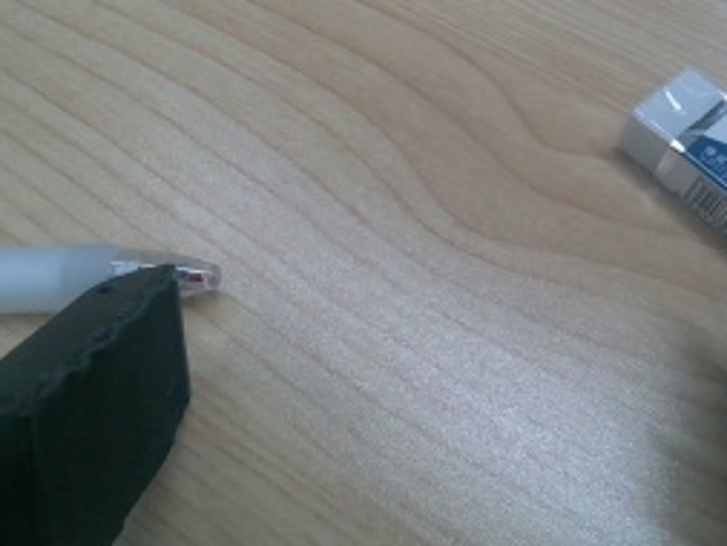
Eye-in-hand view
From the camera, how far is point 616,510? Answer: 0.091 m
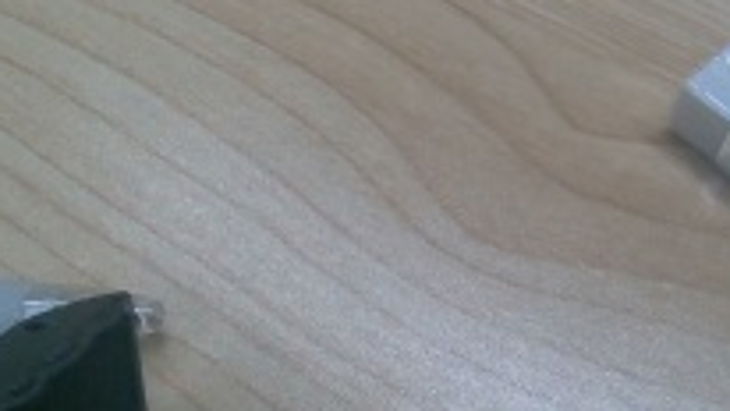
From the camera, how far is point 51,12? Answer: 0.142 m
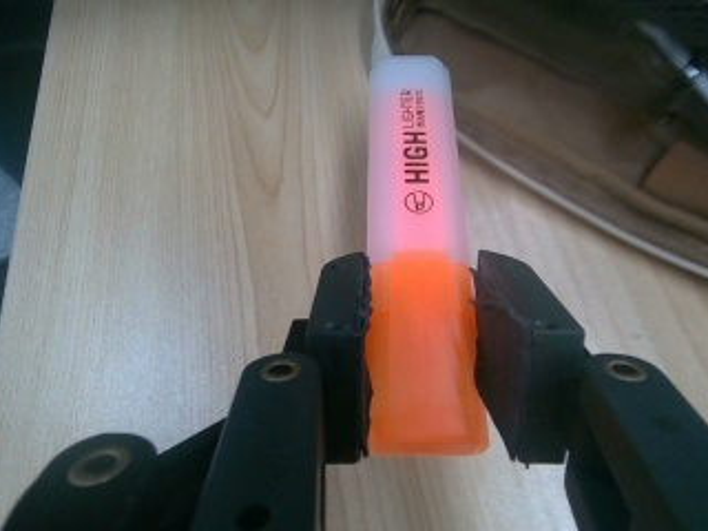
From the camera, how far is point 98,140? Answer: 0.202 m
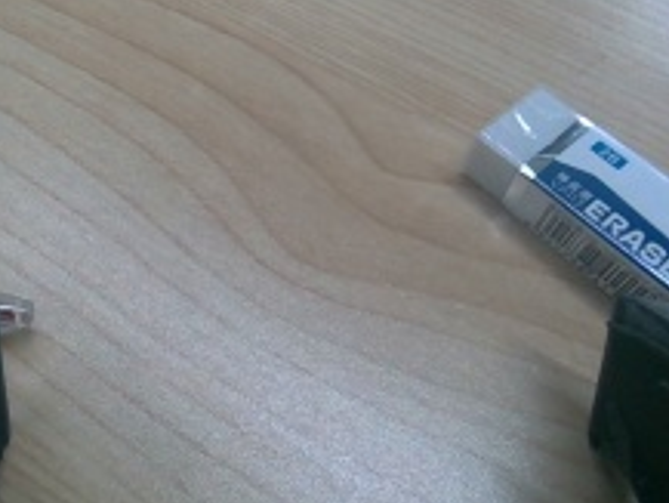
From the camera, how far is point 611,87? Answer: 0.143 m
